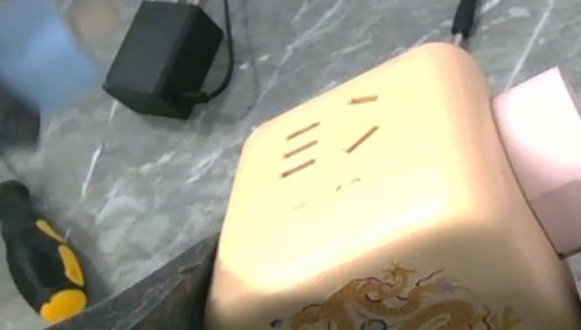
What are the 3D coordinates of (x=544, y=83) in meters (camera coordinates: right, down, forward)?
(0.048, -0.016, 0.134)

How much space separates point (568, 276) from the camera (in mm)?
124

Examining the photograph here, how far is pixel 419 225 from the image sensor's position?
110 mm

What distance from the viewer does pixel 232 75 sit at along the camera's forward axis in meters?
0.361

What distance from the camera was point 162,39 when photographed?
353mm

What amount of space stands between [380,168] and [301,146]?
1.01 inches

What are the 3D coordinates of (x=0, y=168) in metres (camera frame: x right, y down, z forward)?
(-0.142, 0.002, 0.407)

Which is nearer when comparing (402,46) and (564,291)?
(564,291)

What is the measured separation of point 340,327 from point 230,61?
24.5 centimetres

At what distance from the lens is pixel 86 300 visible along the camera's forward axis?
1.092 feet

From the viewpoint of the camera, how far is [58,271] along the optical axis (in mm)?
331

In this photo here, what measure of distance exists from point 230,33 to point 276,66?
0.037 meters

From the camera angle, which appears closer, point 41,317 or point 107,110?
point 41,317

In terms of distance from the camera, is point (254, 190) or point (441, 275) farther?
point (254, 190)

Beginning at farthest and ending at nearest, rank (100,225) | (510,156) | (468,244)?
(100,225) → (510,156) → (468,244)

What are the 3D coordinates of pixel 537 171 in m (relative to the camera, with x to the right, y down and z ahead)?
(0.044, 0.001, 0.126)

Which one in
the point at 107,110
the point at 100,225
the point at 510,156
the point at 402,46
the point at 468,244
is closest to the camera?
the point at 468,244

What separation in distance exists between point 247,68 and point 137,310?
25.7cm

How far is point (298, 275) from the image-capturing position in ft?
0.385

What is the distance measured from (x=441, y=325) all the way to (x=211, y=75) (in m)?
0.266

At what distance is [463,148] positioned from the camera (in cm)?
11.7

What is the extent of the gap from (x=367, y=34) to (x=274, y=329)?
9.17 inches

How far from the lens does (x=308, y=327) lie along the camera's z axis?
120 millimetres
